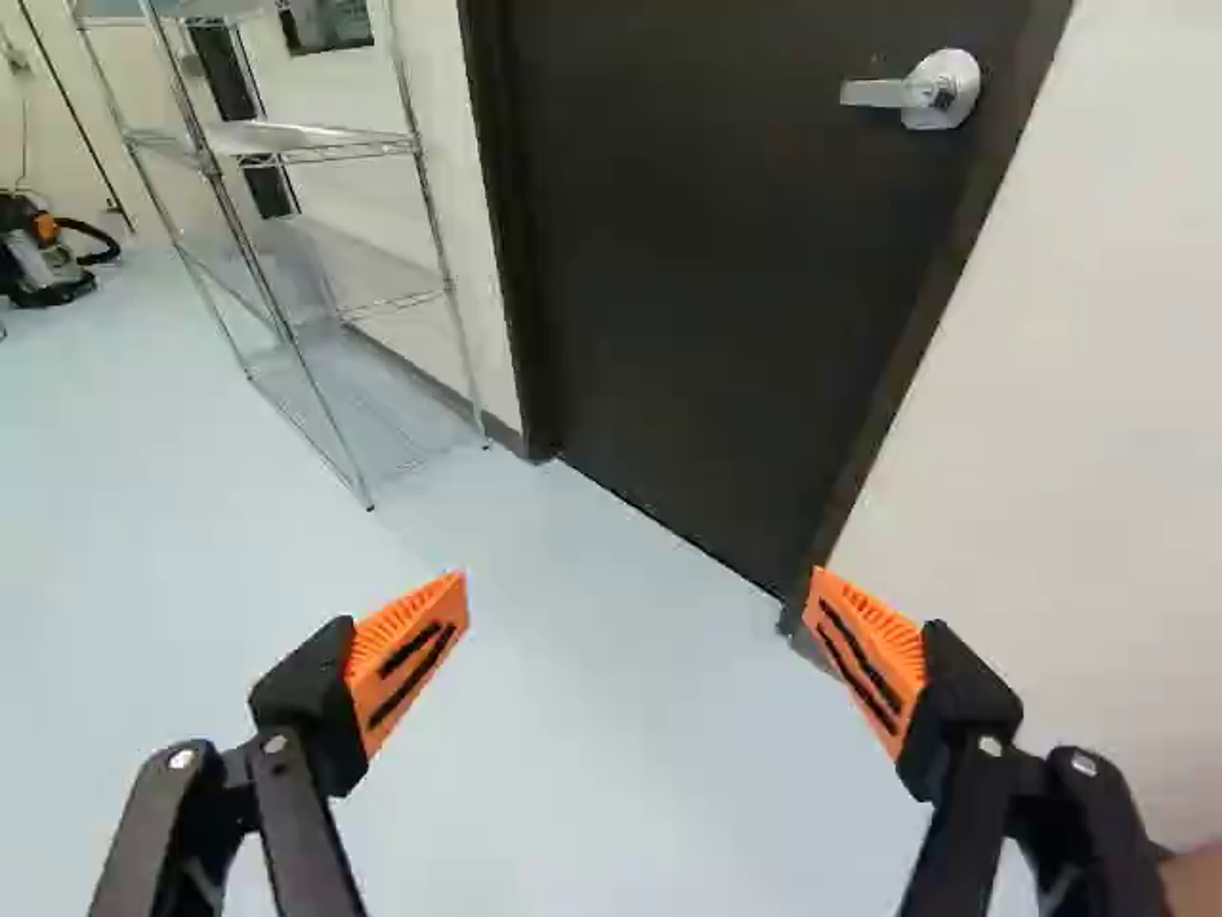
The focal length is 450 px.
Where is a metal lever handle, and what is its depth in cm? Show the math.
Position in the image: (936, 96)
Endpoints: (841, 89), (978, 89)
Apparent size = 978 - 841 = 137 px
Actual size ~ 14.4 cm
Depth = focal length * actual size / apparent size = 450 * 14.4 / 137 = 47.3 cm
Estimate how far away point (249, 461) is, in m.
1.510
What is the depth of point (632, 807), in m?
0.807
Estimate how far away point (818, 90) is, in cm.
57.7
